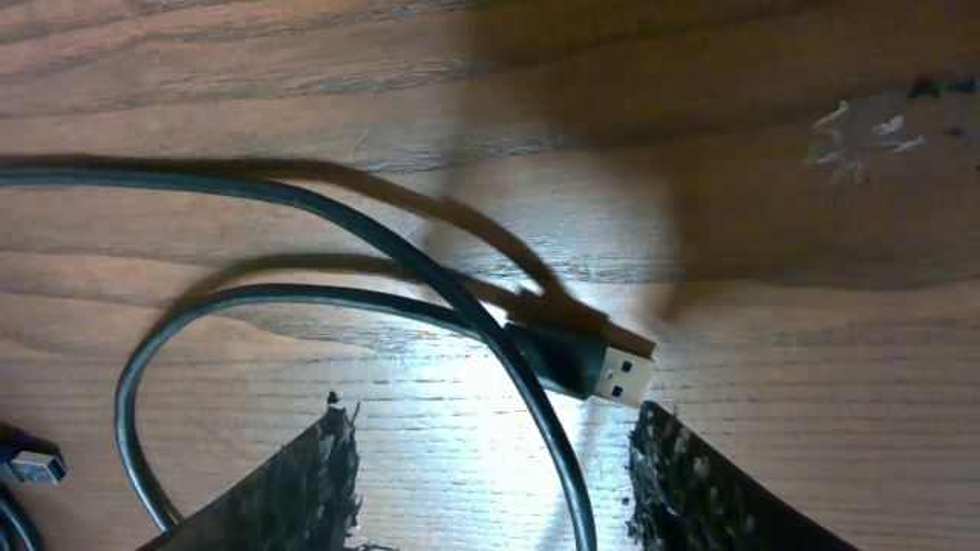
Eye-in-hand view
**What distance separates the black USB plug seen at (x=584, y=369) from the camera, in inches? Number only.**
4.4

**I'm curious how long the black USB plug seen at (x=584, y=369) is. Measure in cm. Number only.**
3.2

